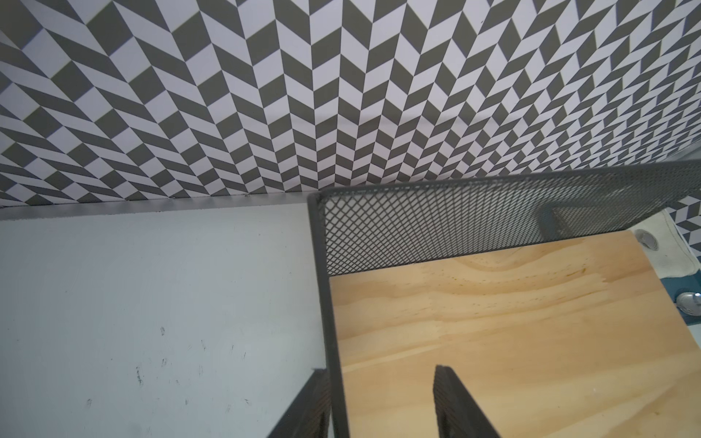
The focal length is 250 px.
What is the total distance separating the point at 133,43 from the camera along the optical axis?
0.602 feet

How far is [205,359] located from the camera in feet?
0.875

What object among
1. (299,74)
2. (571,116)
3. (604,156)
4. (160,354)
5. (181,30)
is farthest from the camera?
(604,156)

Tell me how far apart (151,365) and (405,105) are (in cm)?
37.7

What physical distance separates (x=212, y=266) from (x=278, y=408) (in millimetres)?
173

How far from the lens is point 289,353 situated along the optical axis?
0.928 ft

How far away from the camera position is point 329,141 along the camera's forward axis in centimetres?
30.0

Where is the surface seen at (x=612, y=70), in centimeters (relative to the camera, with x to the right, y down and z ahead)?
(29.2, -17.0, 28.4)

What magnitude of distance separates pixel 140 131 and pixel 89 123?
37 millimetres

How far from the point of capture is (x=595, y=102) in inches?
12.79

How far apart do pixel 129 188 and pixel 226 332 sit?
20.9 cm

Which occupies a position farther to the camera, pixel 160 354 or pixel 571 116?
pixel 571 116

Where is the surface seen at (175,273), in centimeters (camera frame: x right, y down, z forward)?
(-22.4, 5.4, 29.5)

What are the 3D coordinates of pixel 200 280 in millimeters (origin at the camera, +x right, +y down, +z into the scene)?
(-195, 62, 297)

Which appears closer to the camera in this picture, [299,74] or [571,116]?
[299,74]

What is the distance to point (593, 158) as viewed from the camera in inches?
17.54

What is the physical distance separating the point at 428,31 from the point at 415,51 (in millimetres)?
17

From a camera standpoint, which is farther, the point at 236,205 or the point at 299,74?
the point at 236,205

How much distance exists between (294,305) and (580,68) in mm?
417

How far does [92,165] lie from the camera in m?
0.269

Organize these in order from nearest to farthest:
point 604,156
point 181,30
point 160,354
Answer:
point 181,30 → point 160,354 → point 604,156

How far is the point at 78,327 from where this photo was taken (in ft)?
0.850

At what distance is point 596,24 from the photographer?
0.232 meters
